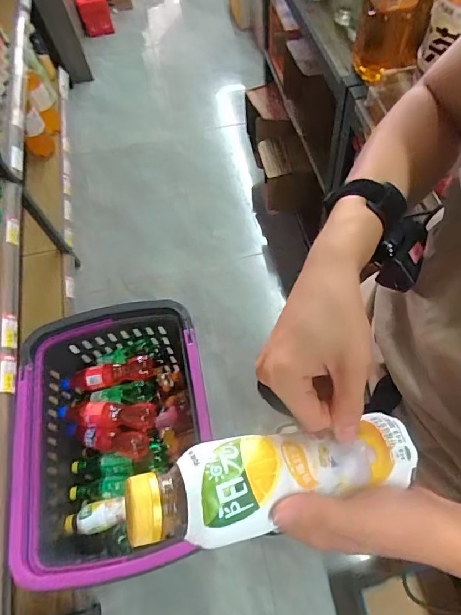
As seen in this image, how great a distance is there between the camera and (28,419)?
41.17 inches

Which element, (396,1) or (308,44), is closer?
(396,1)

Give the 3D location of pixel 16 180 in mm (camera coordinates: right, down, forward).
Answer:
(-650, -393, 1326)

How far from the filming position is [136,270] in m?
1.95

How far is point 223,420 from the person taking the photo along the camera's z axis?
1.46 m

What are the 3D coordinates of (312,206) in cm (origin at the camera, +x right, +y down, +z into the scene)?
(35.1, -42.6, 170.3)

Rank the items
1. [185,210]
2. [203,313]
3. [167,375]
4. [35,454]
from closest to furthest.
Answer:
[35,454], [167,375], [203,313], [185,210]

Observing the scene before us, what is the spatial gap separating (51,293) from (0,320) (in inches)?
28.22

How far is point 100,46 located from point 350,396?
2735 millimetres

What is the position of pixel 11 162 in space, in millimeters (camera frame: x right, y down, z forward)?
(-675, -454, 1340)

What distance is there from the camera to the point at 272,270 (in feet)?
6.27

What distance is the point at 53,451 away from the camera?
3.498 ft

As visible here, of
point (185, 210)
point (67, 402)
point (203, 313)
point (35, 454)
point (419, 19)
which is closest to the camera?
point (419, 19)

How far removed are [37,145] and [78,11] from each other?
1004mm

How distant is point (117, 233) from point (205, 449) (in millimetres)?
1710

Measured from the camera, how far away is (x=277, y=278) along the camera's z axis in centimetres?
193.9

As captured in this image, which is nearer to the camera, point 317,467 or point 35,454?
point 317,467

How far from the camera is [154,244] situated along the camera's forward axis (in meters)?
1.96

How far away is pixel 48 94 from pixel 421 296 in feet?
6.50

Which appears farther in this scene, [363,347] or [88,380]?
[88,380]

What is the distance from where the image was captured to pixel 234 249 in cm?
182.4

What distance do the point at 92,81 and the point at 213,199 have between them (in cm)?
98.5

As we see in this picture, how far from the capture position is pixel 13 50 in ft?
5.21
